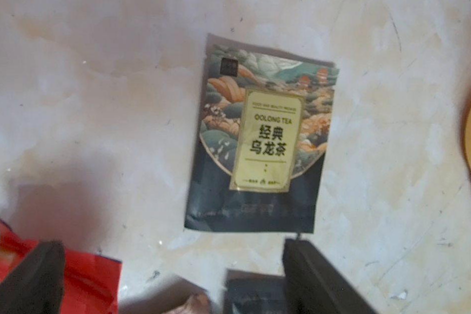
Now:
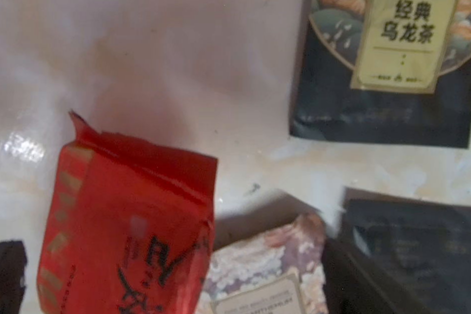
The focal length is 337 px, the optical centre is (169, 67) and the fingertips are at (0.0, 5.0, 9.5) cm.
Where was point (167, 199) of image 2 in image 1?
[78, 296]
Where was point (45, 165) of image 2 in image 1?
out of view
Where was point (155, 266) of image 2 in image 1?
out of view
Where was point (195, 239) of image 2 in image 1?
out of view
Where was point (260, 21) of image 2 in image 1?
[163, 136]
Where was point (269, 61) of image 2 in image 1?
[170, 167]
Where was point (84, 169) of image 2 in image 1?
[5, 272]
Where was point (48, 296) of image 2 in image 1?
out of view
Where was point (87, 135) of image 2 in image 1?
[10, 240]
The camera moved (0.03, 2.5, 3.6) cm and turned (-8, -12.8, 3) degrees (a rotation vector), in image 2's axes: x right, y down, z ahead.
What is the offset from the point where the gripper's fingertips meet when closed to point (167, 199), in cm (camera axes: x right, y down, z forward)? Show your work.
Match in image 1: (78, 296)
Lens distortion: small, but non-square pixels can throw off triangulation
Depth by eye ≈ 9.9 cm
Right of the camera ≈ -0.1 cm
Down from the camera ≈ 3.6 cm
From the fingertips = (right, down, depth) − fingertips = (-0.1, 3.6, 9.9) − (0.0, 5.0, 9.5) = (-0.1, -1.4, 0.4) cm
Between the fingers? maybe
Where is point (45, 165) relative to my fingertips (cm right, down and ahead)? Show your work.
Match in image 1: out of view, so can't triangulate
Depth by eye ≈ 13.5 cm
Right of the camera ≈ -5.0 cm
Down from the camera ≈ 3.7 cm
From the fingertips = (right, down, depth) − fingertips = (-5.0, 3.7, 13.5) − (0.0, 5.0, 9.5) = (-5.0, -1.3, 4.0) cm
Between the fingers? no
